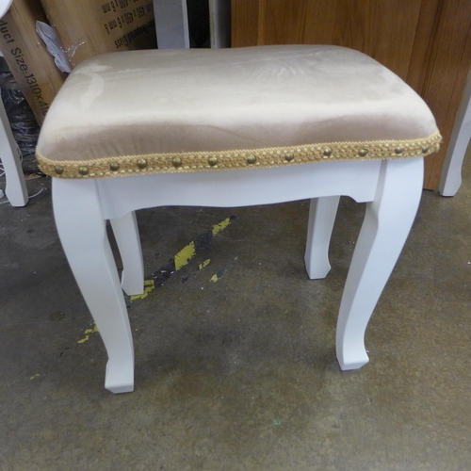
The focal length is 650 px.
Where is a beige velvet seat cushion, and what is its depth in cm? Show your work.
Pixel: (229, 110)
Edges: (45, 121), (424, 105)
Apparent span = √((424 − 45)² + (121 − 105)²) = 379 px
Actual span ≈ 37.7 cm
Depth = focal length × actual span / apparent span = 650 × 37.7 / 379 = 64.7 cm
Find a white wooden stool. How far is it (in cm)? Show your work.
Pixel: (232, 162)
Edges: (42, 170), (438, 145)
Apparent span = √((438 − 42)² + (170 − 145)²) = 397 px
Actual span ≈ 40.8 cm
Depth = focal length × actual span / apparent span = 650 × 40.8 / 397 = 66.8 cm
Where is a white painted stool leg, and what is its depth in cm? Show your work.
Pixel: (96, 273)
Edges: (70, 181), (128, 390)
Apparent span = √((128 − 70)² + (390 − 181)²) = 217 px
Actual span ≈ 23.6 cm
Depth = focal length × actual span / apparent span = 650 × 23.6 / 217 = 70.7 cm
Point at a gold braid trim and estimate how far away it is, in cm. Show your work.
Pixel: (239, 159)
Edges: (41, 170), (440, 142)
Apparent span = √((440 − 41)² + (170 − 142)²) = 400 px
Actual span ≈ 39.7 cm
Depth = focal length × actual span / apparent span = 650 × 39.7 / 400 = 64.5 cm
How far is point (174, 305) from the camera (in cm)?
101.1
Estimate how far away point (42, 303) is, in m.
1.020
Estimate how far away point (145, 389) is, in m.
0.875
